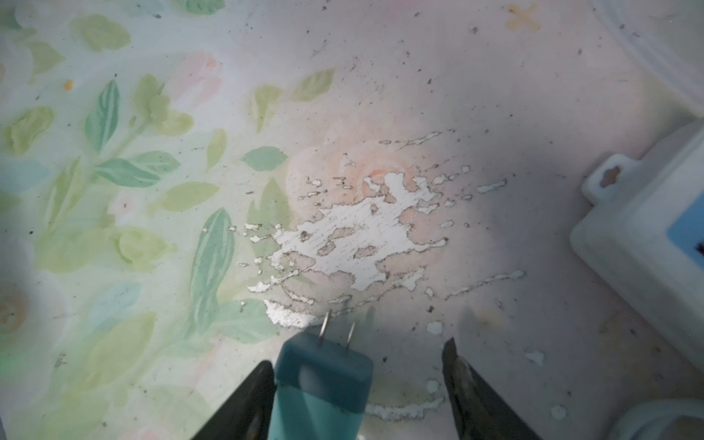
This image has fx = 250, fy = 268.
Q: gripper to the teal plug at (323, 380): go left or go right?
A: left
